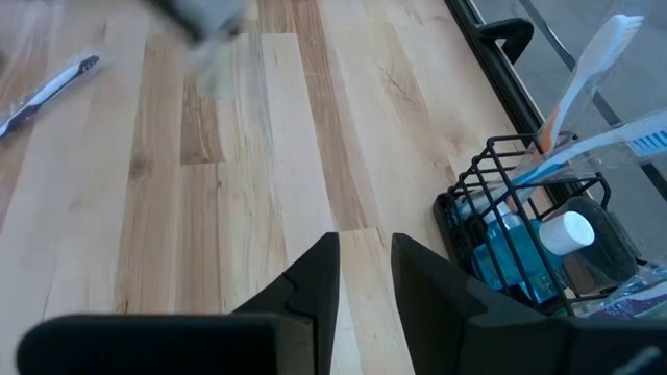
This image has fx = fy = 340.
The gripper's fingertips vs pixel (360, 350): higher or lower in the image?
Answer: The gripper's fingertips are higher in the image.
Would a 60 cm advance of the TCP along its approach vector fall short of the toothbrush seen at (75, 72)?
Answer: No.
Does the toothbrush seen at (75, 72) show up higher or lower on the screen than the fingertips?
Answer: In the shot, the toothbrush seen at (75, 72) appears higher than the fingertips.
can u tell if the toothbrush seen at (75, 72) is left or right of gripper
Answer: I'd say left.
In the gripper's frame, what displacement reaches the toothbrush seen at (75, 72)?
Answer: Shift 27.3 cm to the left, 4.7 cm up and 26.4 cm forward.
